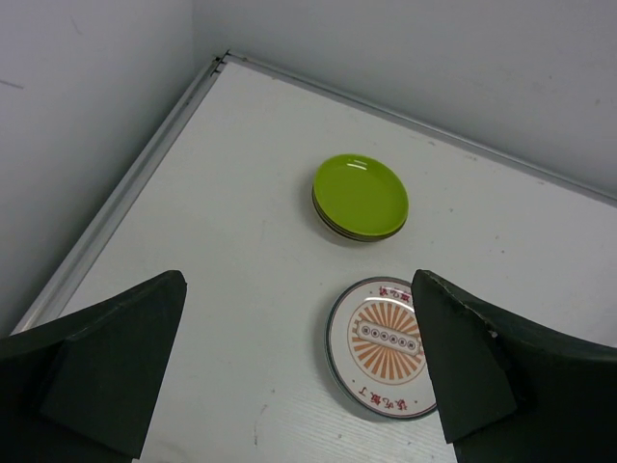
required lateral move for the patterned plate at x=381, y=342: Right
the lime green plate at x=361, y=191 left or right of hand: Right
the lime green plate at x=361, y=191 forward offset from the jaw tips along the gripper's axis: 340 mm
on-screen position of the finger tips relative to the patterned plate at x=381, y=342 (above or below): Above
